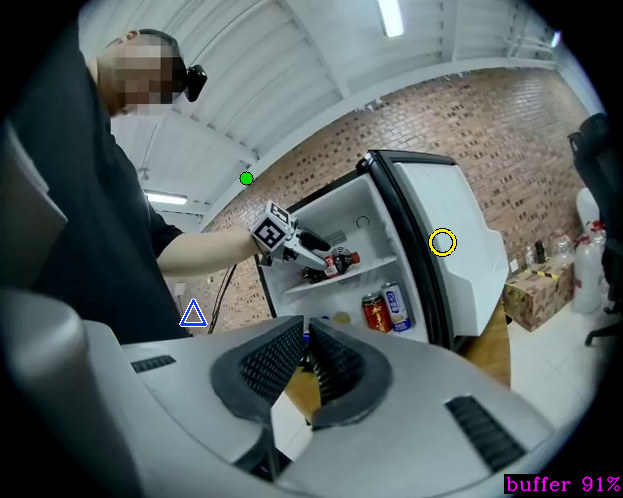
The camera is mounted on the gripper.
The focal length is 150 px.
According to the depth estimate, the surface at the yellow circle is 0.25 m from the camera.
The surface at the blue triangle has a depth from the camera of 3.25 m.
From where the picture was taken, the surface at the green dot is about 2.09 m away.
